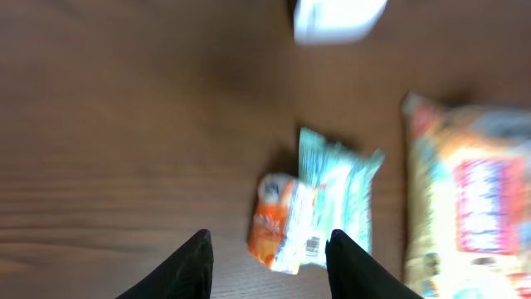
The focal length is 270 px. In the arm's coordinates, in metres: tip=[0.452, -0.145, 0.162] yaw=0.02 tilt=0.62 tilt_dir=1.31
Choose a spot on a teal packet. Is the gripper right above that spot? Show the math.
Teal packet: pixel (336, 170)
Where the gripper would land: (232, 208)
Offset right in the image ~ 0.085 m
Offset up in the image ~ 0.034 m
Image right, in the arm's axes = (cos(yaw), sin(yaw)) = (cos(0.02), sin(0.02)) = (1.000, 0.020)
Image up, in the arm's axes = (-sin(yaw), cos(yaw)) = (-0.020, 1.000)
Move = offset right * image right + offset up * image up = 0.085 * (1.000, 0.020) + 0.034 * (-0.020, 1.000) = (0.084, 0.036) m
Goal = tip + move = (0.452, -0.145) + (0.084, 0.036) = (0.536, -0.109) m
Distance to move = sqrt(0.084**2 + 0.036**2) = 0.091 m
Lined up (within 0.02 m)? 0.091 >= 0.02, so no
